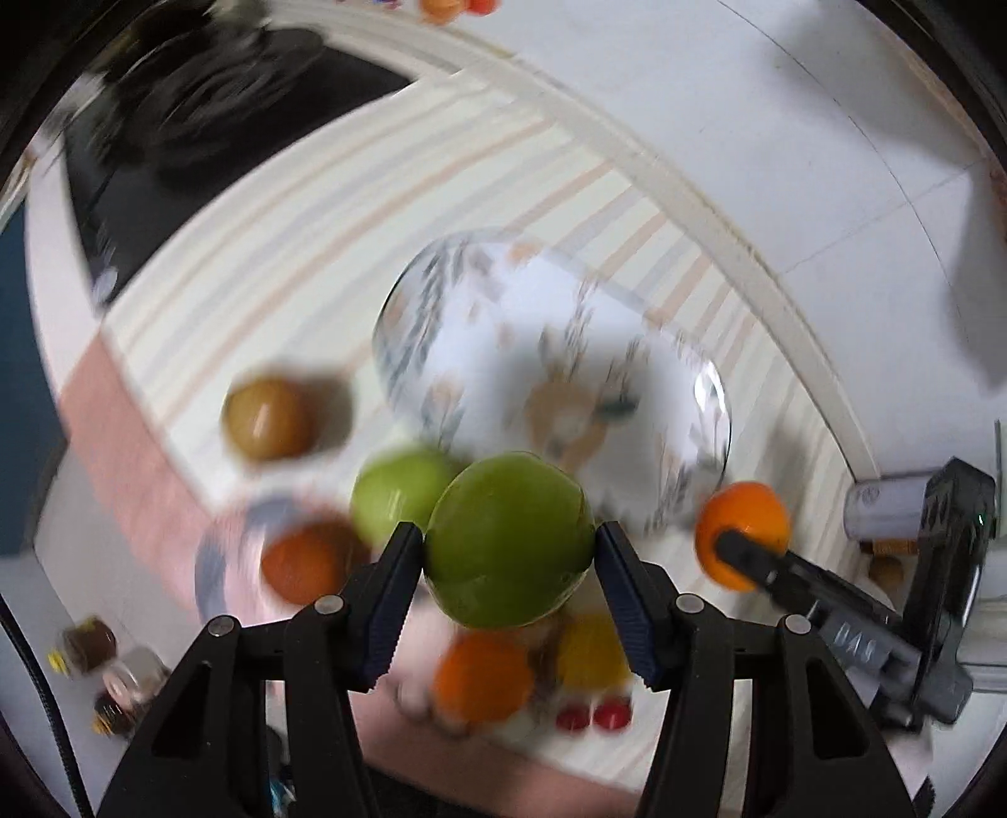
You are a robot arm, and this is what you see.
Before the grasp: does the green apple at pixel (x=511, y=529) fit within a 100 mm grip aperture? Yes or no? yes
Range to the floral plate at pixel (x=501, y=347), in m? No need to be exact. around 0.26 m
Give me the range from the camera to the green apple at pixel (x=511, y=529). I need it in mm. around 102 mm
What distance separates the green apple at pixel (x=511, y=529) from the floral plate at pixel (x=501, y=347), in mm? around 176 mm
